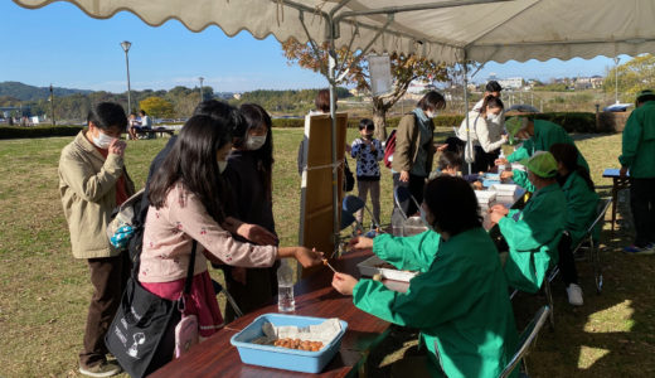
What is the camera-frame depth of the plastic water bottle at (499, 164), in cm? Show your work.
Opposite edges: (501, 148), (500, 173)
Real size across the view ≈ 28.9 cm
Size in pixels = sqrt((501 - 500)^2 + (173 - 148)^2) = 25 px
Focal length ≈ 510 px
Depth = focal length * real size / size in pixels = 510 * 28.9 / 25 = 589.6 cm
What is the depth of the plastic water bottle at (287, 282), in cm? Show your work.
Opposite edges: (284, 258), (286, 313)
Real size across the view ≈ 24.1 cm
Size in pixels = sqrt((286 - 284)^2 + (313 - 258)^2) = 55 px
Depth = focal length * real size / size in pixels = 510 * 24.1 / 55 = 223.5 cm
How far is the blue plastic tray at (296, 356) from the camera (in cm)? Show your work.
Opposite edges: (230, 338), (340, 347)
Real size across the view ≈ 36.0 cm
Size in pixels = sqrt((340 - 230)^2 + (347 - 338)^2) = 110 px
Depth = focal length * real size / size in pixels = 510 * 36.0 / 110 = 166.9 cm
